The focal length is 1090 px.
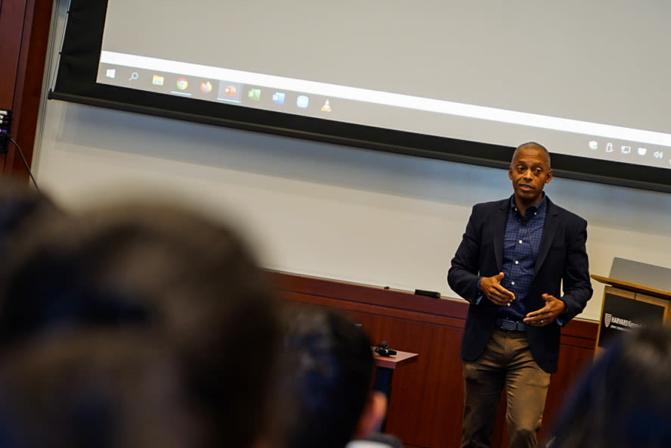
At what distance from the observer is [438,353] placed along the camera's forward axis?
6030 mm

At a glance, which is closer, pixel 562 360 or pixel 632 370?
pixel 632 370

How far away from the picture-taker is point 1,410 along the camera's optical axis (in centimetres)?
66

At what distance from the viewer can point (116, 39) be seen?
6.62m

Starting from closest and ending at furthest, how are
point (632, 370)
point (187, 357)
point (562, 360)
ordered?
point (187, 357)
point (632, 370)
point (562, 360)

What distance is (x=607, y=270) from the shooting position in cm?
636

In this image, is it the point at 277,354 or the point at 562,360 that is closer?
the point at 277,354

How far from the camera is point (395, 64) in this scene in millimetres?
6380

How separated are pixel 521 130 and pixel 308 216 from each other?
4.59 ft

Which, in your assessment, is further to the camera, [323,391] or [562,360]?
[562,360]

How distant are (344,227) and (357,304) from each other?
1.98 feet

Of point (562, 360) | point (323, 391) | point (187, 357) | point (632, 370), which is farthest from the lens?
point (562, 360)

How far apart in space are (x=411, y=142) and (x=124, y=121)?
71.2 inches

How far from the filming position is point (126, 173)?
22.5 feet

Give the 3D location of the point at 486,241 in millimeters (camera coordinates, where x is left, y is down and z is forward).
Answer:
(-714, 83, 5147)

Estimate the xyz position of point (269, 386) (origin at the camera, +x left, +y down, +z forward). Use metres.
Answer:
(0.05, 0.11, 0.76)

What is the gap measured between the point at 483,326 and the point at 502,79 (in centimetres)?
181

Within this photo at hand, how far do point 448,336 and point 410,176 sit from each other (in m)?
1.08

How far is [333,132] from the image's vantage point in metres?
6.42

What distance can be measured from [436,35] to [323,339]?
4.88 meters

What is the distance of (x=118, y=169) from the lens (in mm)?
6889

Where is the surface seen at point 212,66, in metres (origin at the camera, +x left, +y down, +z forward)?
(0.71, -0.91, 6.55)

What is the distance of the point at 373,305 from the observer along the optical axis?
619 centimetres
